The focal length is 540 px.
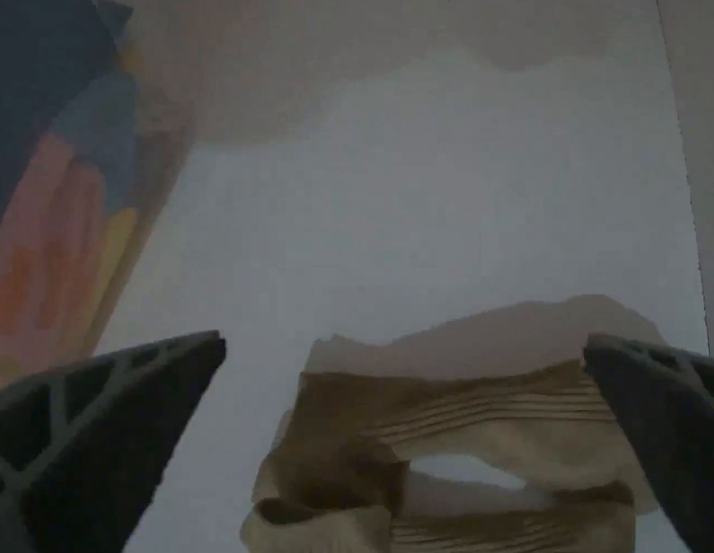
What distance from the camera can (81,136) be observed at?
25.1cm

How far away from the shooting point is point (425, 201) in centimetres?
31.0

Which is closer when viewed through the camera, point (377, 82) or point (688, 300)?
point (688, 300)

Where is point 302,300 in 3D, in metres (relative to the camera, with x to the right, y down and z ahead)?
(-0.030, 0.013, 0.295)

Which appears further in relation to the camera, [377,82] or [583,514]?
[377,82]

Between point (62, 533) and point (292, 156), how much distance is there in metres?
0.28

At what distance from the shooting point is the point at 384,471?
0.778 ft

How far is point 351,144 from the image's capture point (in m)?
0.33

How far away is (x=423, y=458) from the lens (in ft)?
0.82

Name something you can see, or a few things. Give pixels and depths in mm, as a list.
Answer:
- khaki socks [447, 492]: 246 mm

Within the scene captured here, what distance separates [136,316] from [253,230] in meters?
0.08

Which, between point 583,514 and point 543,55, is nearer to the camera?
point 583,514

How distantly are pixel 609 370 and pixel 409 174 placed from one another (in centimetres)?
23.4

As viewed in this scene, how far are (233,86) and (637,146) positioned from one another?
27.2cm

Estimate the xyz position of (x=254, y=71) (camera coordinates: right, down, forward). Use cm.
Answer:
(-7.4, -14.1, 36.6)

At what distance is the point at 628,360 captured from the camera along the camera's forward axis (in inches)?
3.62

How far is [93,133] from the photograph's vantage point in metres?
0.26

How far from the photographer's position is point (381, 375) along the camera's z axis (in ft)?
0.90
